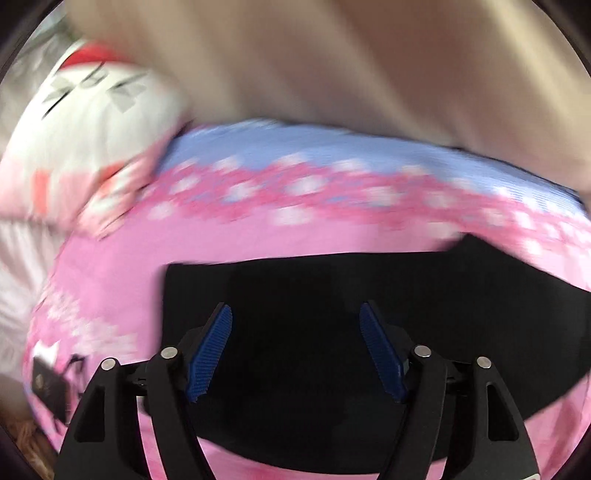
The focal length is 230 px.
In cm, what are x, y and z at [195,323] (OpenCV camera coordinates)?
(-11.1, 8.3, 22.5)

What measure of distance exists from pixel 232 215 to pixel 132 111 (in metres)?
0.303

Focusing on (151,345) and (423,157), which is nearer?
(151,345)

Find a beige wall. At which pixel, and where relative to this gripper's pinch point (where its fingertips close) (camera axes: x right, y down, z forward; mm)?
(332, 55), offset (58, -337, 131)

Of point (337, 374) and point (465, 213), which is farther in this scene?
point (465, 213)

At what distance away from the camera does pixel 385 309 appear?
0.217m

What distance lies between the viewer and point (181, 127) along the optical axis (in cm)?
47.0

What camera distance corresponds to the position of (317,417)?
16.9 centimetres

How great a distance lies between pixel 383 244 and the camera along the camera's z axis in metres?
0.283

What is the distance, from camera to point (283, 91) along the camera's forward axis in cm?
36.2

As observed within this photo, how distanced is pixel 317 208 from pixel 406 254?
0.466 feet

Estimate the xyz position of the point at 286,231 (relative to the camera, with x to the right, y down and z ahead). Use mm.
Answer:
(-14, -22, 305)

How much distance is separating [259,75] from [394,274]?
1.312ft

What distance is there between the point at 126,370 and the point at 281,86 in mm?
457

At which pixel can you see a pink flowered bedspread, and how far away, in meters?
(122, 266), 0.288 meters

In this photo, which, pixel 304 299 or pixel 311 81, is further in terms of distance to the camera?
pixel 311 81

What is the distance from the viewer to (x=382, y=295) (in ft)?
0.738

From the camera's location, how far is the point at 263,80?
0.341 metres

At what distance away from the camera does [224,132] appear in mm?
463
